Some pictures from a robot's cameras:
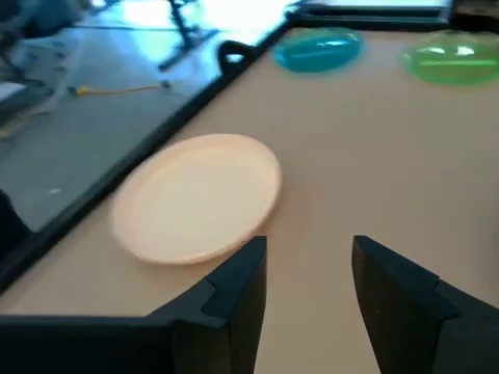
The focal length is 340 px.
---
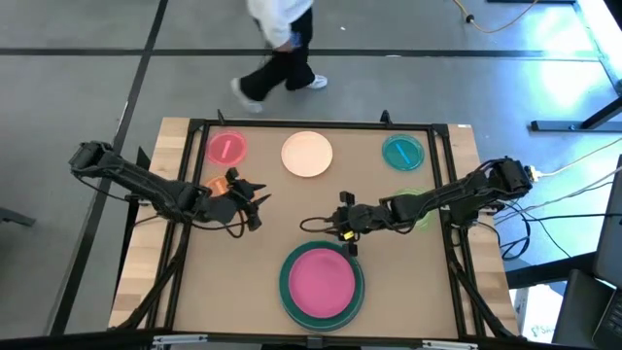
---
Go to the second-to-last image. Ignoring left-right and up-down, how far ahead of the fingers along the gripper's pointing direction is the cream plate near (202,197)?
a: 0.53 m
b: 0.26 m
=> b
